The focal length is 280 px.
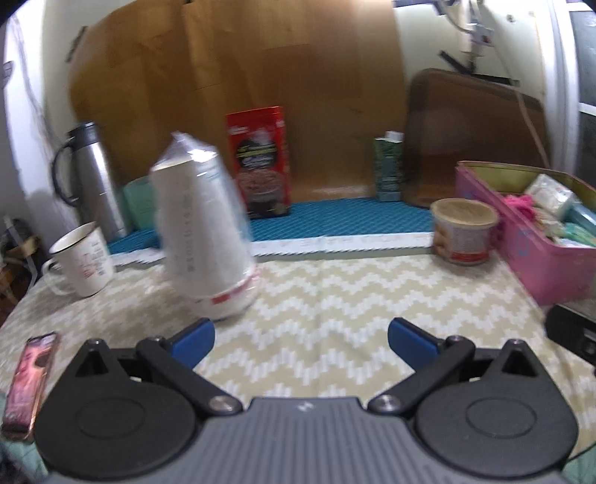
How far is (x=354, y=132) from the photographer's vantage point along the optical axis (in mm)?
506

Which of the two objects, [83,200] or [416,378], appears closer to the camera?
[416,378]

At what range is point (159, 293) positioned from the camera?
30.7cm

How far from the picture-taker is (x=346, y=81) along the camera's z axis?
17.68 inches

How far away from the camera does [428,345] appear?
0.10m

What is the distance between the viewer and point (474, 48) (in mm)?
356

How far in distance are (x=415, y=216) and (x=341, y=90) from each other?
0.917 feet

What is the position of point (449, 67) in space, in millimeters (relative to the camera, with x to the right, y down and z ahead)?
(299, -389, 417)

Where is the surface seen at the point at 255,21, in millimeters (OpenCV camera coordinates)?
(-96, -450, 384)

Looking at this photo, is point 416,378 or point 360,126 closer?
point 416,378

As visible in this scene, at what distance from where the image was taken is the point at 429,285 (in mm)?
268

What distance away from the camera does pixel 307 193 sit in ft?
1.86

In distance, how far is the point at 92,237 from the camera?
312 mm

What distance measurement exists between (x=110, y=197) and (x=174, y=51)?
1.086 feet

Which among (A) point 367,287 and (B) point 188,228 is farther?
(A) point 367,287

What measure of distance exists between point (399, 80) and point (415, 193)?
0.757ft

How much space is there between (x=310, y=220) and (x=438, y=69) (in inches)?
16.55
